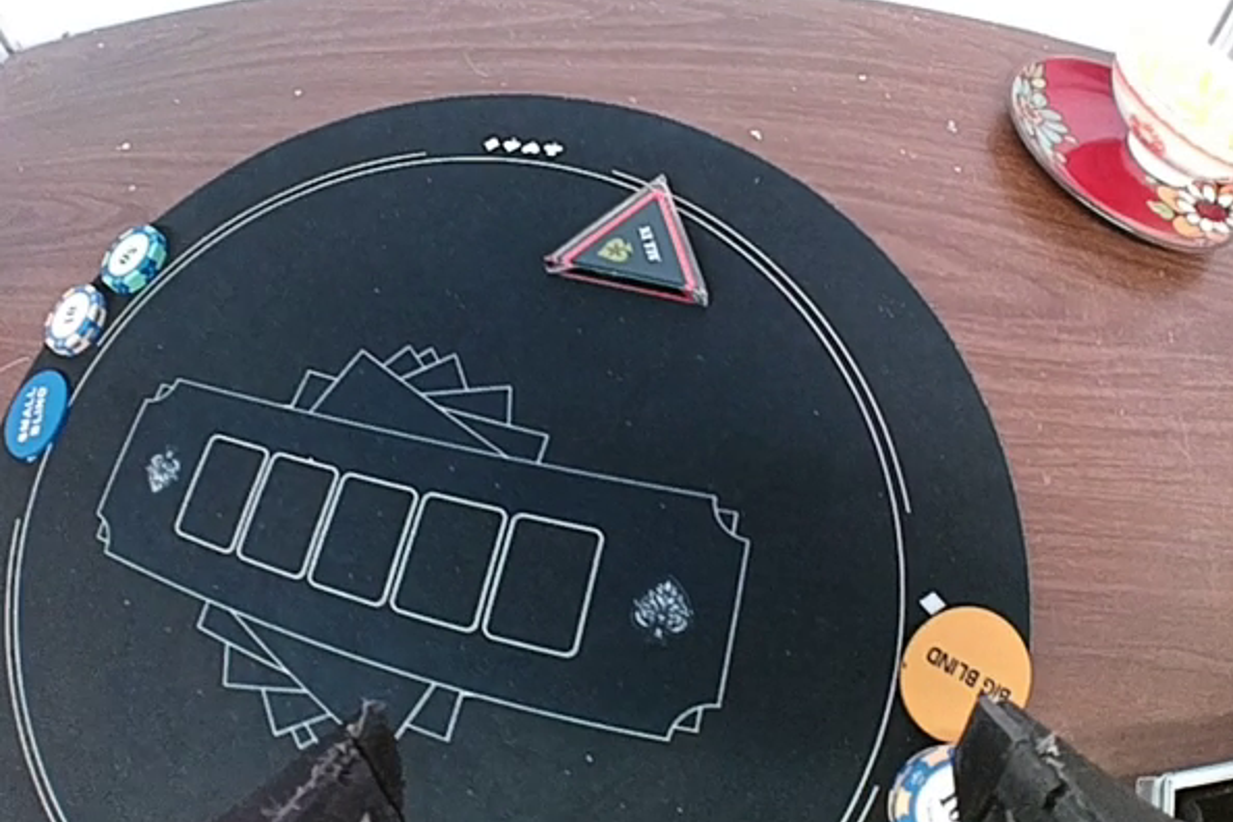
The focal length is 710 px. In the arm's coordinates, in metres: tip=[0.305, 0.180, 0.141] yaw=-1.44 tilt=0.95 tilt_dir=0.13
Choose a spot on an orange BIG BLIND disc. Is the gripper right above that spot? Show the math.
Orange BIG BLIND disc: pixel (966, 654)
Spot straight below the gripper: (686, 756)
Error right in the image ≈ 0.095 m
Error up in the image ≈ 0.027 m
Image right, in the arm's axes = (cos(yaw), sin(yaw)) = (cos(-1.44), sin(-1.44)) = (0.130, -0.991)
Image up, in the arm's axes = (-sin(yaw), cos(yaw)) = (0.991, 0.130)
Move = error right · image right + error up · image up = 0.095 · (0.130, -0.991) + 0.027 · (0.991, 0.130) = (0.039, -0.091) m
New position = tip + move = (0.305, 0.180) + (0.039, -0.091) = (0.344, 0.089) m
Length of the move = √(0.039² + (-0.091)²) = 0.099 m
Lined up (within 0.02 m)? 0.099 ≥ 0.02, so no
